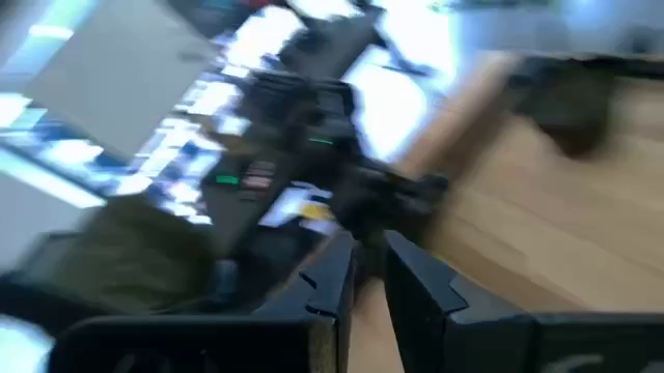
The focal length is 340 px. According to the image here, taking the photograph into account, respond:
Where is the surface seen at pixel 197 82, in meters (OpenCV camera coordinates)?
(-0.863, -0.646, 2.056)

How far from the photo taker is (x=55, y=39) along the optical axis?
6.932 feet

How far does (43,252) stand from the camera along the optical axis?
1147 millimetres

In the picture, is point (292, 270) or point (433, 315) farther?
point (292, 270)

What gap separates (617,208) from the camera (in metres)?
0.414

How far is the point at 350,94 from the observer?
0.620m

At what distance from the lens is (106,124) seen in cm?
220.0

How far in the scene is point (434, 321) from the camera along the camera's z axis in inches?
2.56

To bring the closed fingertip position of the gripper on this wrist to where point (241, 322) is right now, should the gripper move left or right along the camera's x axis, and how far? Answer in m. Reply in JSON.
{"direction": "left", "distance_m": 0.021}

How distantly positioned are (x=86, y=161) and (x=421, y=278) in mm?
2868

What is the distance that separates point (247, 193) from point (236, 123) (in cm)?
53.5

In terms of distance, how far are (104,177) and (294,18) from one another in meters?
1.841

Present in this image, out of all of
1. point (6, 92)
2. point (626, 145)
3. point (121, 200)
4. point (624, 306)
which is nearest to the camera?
point (624, 306)

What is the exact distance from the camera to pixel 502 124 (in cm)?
61.0

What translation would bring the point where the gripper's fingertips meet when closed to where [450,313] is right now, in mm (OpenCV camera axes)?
(9, 4, -50)

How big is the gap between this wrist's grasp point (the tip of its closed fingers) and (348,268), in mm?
32

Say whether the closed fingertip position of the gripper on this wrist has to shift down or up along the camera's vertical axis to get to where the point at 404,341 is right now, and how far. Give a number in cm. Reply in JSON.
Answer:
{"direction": "down", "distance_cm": 2.0}

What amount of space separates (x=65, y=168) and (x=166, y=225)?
1.651 metres

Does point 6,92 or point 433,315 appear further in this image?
point 6,92

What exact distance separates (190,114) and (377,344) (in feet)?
6.272

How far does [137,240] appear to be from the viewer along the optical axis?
3.802 ft

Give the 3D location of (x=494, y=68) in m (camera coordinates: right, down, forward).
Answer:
(0.331, -0.252, 0.710)

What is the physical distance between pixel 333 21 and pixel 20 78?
227.2 centimetres

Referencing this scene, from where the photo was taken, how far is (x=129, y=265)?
1124mm

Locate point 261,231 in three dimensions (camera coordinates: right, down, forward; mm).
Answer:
(-209, 121, 926)

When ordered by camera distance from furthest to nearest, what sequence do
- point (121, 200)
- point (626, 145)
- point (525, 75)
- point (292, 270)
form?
1. point (121, 200)
2. point (292, 270)
3. point (525, 75)
4. point (626, 145)

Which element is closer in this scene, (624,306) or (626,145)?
(624,306)
